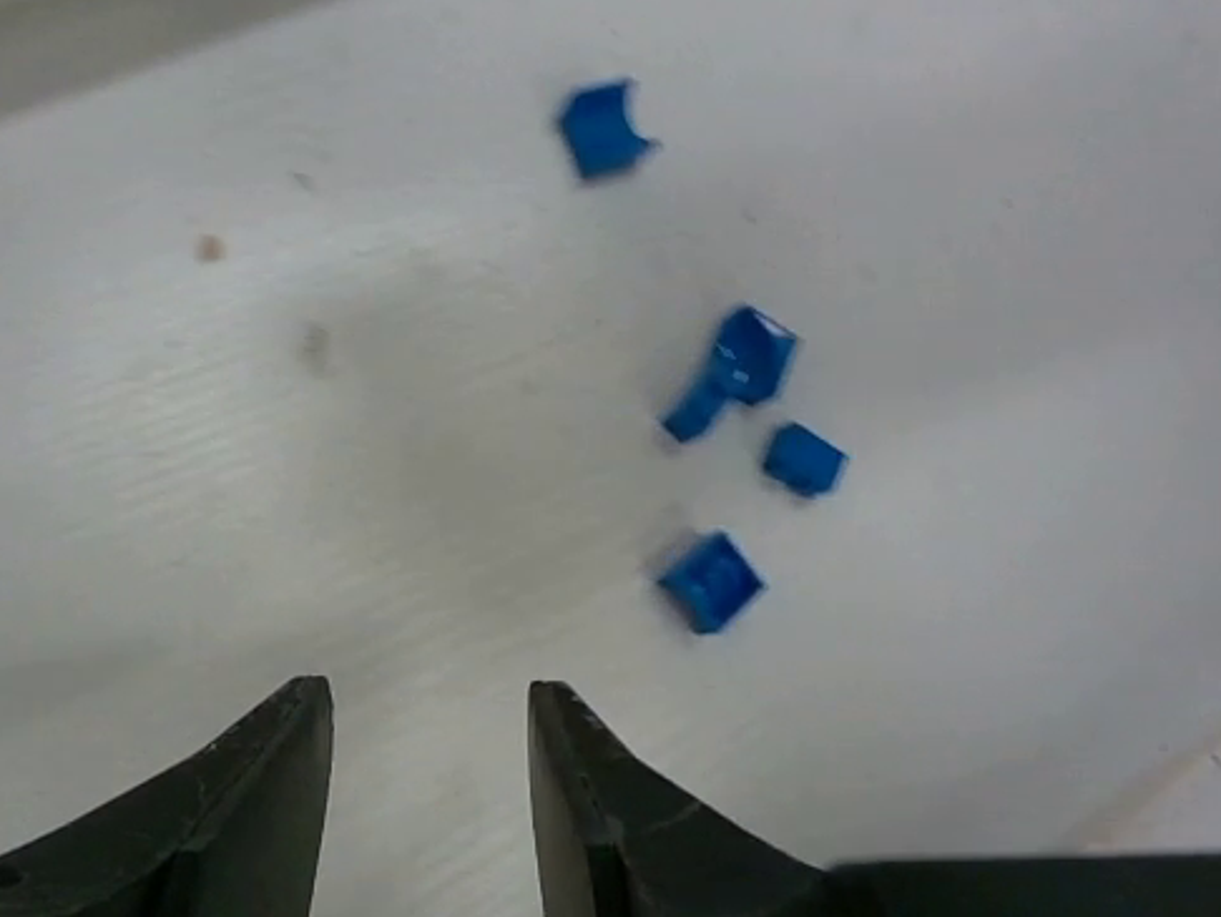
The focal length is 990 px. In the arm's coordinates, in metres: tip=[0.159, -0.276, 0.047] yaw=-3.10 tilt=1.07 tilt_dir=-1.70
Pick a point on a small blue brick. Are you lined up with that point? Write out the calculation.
Small blue brick: pixel (594, 121)
Going straight down, the gripper lands at: (384, 712)
Offset right in the picture ≈ 0.043 m
Offset up in the picture ≈ 0.127 m
Picture right, in the arm's axes = (cos(yaw), sin(yaw)) = (cos(-3.10), sin(-3.10)) = (-0.999, -0.042)
Picture up, in the arm's axes = (-sin(yaw), cos(yaw)) = (0.042, -0.999)
Move = offset right × picture right + offset up × picture up = 0.043 × (-0.999, -0.042) + 0.127 × (0.042, -0.999) = (-0.038, -0.129) m
Target = tip + move = (0.159, -0.276) + (-0.038, -0.129) = (0.121, -0.405) m
Distance to move = √((-0.038)² + (-0.129)²) = 0.134 m
Lined up (within 0.02 m)? 0.134 ≥ 0.02, so no
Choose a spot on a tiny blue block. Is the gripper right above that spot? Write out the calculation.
Tiny blue block: pixel (712, 581)
Going straight down, the gripper lands at: (384, 712)
Offset right in the picture ≈ 0.068 m
Offset up in the picture ≈ 0.027 m
Picture right, in the arm's axes = (cos(yaw), sin(yaw)) = (cos(-3.10), sin(-3.10)) = (-0.999, -0.042)
Picture up, in the arm's axes = (-sin(yaw), cos(yaw)) = (0.042, -0.999)
Move = offset right × picture right + offset up × picture up = 0.068 × (-0.999, -0.042) + 0.027 × (0.042, -0.999) = (-0.067, -0.030) m
Target = tip + move = (0.159, -0.276) + (-0.067, -0.030) = (0.092, -0.306) m
Distance to move = √((-0.067)² + (-0.030)²) = 0.073 m
Lined up (within 0.02 m)? 0.073 ≥ 0.02, so no
